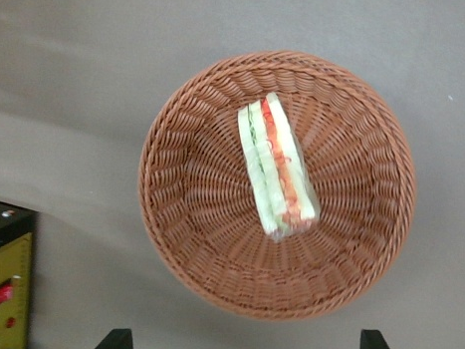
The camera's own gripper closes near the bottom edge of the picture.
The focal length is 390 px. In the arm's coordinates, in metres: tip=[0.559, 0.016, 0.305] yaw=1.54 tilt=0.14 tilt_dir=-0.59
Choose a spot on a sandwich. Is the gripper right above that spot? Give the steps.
Sandwich: at (276, 167)
Where the gripper would land: (278, 215)
Gap right in the picture: about -0.003 m
Gap up in the picture: about 0.036 m
Picture right, in the arm's axes = (cos(yaw), sin(yaw)) = (cos(1.54), sin(1.54)) = (0.031, 1.000)
Picture up, in the arm's axes = (-sin(yaw), cos(yaw)) = (-1.000, 0.031)
Move = gap right * picture right + gap up * picture up = -0.003 * (0.031, 1.000) + 0.036 * (-1.000, 0.031) = (-0.036, -0.002) m
Target = tip + move = (0.559, 0.016) + (-0.036, -0.002) = (0.523, 0.014) m
Length of the move = sqrt((-0.036)^2 + (-0.002)^2) = 0.036 m
Lined up (within 0.02 m)? 0.036 >= 0.02, so no
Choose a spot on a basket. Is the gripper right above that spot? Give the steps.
Basket: at (181, 232)
Where the gripper would land: (278, 215)
Gap right in the picture: about -0.121 m
Gap up in the picture: about -0.055 m
Picture right, in the arm's axes = (cos(yaw), sin(yaw)) = (cos(1.54), sin(1.54)) = (0.031, 1.000)
Picture up, in the arm's axes = (-sin(yaw), cos(yaw)) = (-1.000, 0.031)
Move = gap right * picture right + gap up * picture up = -0.121 * (0.031, 1.000) + (-0.055) * (-1.000, 0.031) = (0.051, -0.123) m
Target = tip + move = (0.559, 0.016) + (0.051, -0.123) = (0.610, -0.107) m
Length of the move = sqrt(0.051^2 + (-0.123)^2) = 0.133 m
Lined up (within 0.02 m)? 0.133 >= 0.02, so no
